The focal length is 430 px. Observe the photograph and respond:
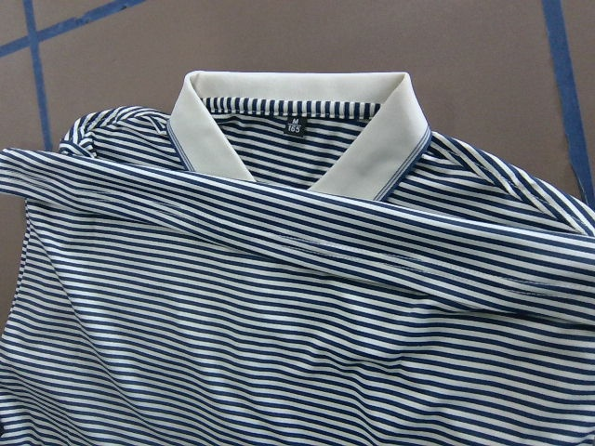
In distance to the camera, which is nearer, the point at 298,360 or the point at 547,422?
the point at 547,422

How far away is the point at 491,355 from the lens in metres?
0.27

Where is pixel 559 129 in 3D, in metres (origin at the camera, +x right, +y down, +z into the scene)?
(0.158, -0.056, 0.259)

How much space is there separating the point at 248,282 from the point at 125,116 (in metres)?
0.17

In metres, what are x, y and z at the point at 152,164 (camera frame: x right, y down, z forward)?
(-0.115, -0.044, 0.337)

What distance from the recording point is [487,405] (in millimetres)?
268

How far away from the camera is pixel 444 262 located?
0.27 m

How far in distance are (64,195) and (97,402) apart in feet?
0.57

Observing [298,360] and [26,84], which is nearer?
[298,360]

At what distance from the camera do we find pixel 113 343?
0.34 metres

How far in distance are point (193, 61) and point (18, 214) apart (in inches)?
8.39

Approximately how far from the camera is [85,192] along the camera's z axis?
340 millimetres

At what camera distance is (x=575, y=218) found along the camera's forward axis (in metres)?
0.25

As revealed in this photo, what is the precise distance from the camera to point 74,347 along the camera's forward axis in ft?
1.18

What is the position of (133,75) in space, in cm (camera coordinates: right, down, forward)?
(-13.2, -11.7, 34.4)

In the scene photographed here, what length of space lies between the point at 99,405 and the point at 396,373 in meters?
0.25

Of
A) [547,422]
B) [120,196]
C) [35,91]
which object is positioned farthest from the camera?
[35,91]

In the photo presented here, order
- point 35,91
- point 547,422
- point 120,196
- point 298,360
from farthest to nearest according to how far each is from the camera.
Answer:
point 35,91, point 120,196, point 298,360, point 547,422

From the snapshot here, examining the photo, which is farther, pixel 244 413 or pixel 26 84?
pixel 26 84

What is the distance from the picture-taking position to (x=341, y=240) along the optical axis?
286 mm

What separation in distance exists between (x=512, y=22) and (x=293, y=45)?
0.14 m

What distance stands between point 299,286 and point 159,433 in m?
0.17

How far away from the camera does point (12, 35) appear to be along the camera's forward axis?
1.237ft
